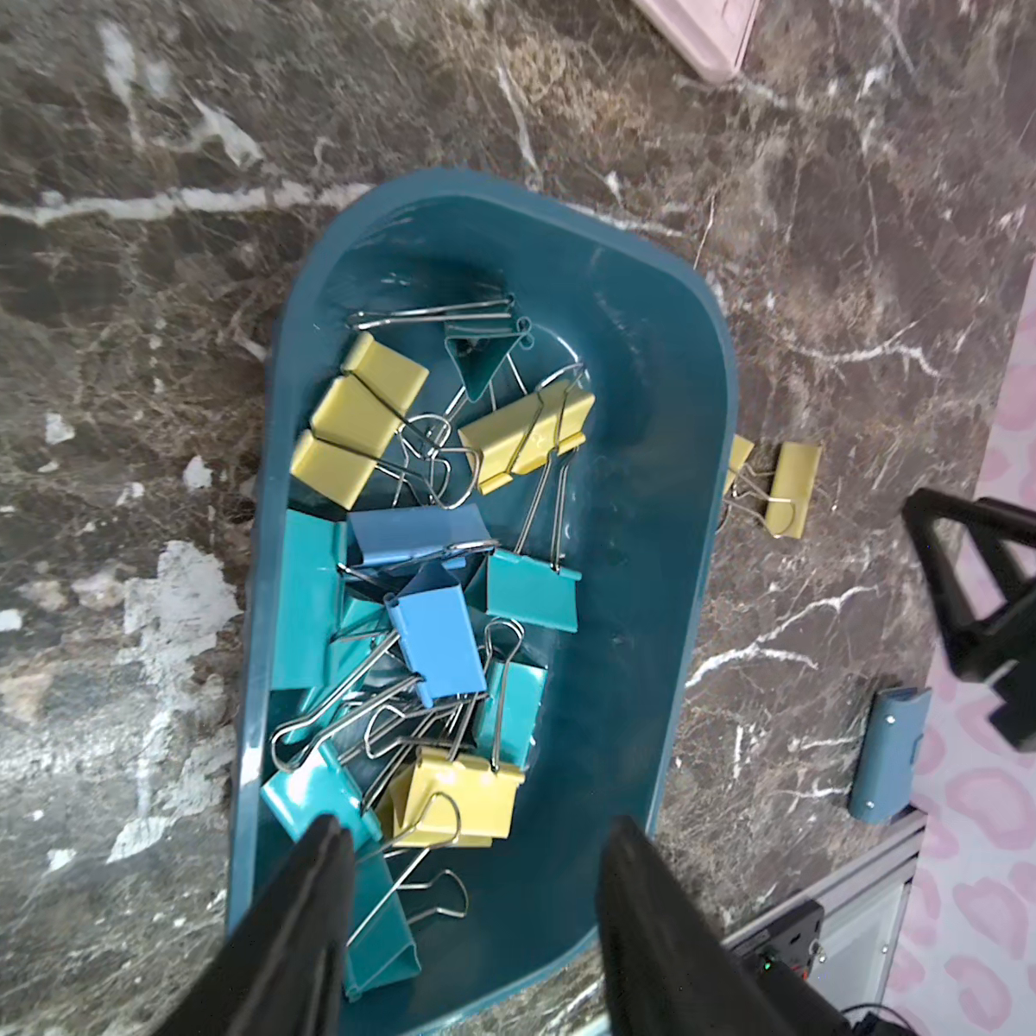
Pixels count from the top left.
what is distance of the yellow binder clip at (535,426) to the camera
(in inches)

8.7 in.

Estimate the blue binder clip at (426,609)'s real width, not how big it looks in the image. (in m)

0.026 m.

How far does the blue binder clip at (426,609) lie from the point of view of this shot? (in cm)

20.8 cm.

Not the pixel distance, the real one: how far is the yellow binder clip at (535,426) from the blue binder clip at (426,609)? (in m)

0.076 m.

